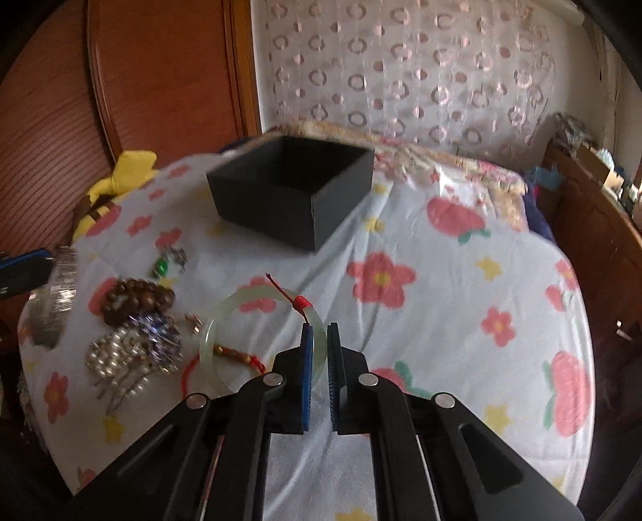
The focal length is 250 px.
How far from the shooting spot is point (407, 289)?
7.26 inches

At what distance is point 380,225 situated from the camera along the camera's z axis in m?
0.238

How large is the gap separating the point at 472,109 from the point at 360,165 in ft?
6.101

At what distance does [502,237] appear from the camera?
0.747 feet

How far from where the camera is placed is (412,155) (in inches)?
39.66

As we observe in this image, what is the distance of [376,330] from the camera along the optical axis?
0.534 ft

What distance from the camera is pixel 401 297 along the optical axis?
0.180 meters

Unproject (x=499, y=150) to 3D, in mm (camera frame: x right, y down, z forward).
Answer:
(1402, -939, 1380)

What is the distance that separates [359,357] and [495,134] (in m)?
2.090

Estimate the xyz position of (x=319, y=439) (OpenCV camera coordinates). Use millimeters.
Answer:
(0, 95, 115)

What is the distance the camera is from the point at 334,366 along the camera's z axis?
87 millimetres

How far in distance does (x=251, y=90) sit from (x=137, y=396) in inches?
91.12

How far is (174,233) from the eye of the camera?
0.241 m

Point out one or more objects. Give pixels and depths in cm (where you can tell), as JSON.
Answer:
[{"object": "open black box", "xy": [289, 192], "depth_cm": 17.4}, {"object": "pale green jade bangle", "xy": [241, 295]}, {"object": "green pendant", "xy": [163, 267], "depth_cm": 20.3}, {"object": "red cord bracelet", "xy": [237, 355]}, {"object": "silver cuff bangle", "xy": [60, 281]}]

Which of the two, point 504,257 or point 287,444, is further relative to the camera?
point 504,257

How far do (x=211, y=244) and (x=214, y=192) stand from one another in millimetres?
52

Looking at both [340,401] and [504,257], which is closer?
[340,401]

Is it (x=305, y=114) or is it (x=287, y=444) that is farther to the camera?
(x=305, y=114)
